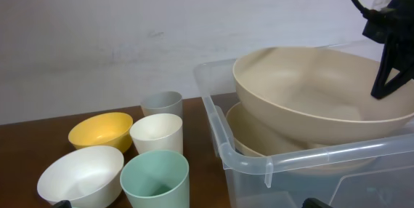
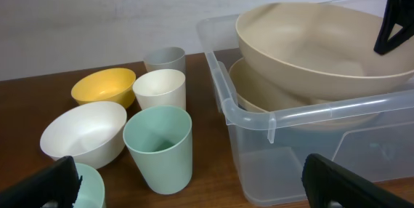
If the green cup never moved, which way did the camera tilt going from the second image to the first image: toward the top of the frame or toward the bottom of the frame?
toward the top of the frame
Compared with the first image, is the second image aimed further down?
yes
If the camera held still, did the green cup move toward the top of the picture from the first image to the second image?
yes
